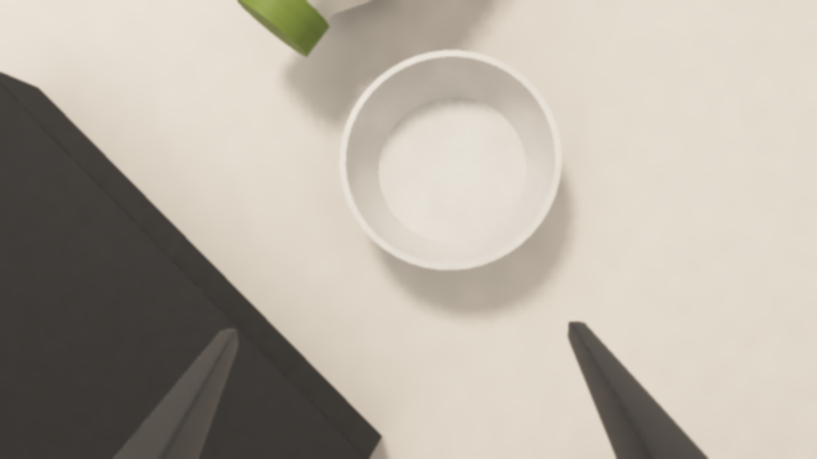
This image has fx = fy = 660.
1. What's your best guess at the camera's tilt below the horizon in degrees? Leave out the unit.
83
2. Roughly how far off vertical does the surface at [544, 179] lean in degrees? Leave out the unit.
17
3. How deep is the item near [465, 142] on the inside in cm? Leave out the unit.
2.3
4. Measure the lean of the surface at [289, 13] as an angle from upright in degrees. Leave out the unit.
59
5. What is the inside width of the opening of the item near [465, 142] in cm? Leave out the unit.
7.1
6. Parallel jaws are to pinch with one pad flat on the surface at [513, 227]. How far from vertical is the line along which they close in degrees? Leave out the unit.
68
